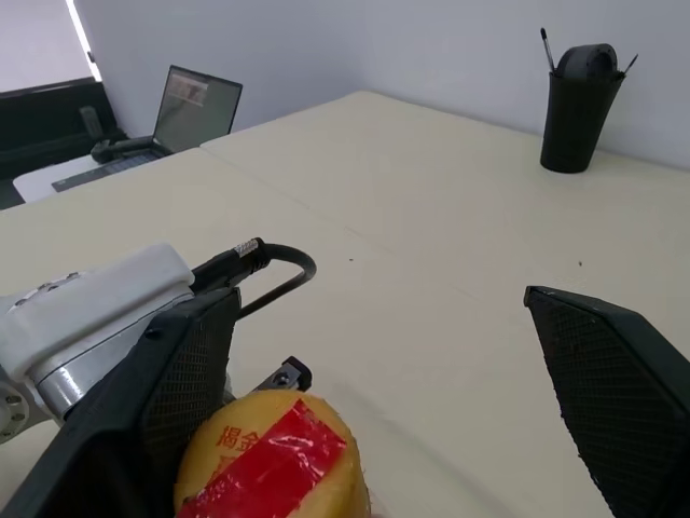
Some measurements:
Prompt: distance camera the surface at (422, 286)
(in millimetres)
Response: 390

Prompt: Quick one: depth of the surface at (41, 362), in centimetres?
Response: 10.6

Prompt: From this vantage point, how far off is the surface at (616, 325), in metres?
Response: 0.073

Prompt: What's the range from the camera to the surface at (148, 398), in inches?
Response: 2.4

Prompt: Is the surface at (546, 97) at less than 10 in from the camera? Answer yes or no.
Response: No.

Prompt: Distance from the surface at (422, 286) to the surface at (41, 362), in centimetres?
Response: 32.2

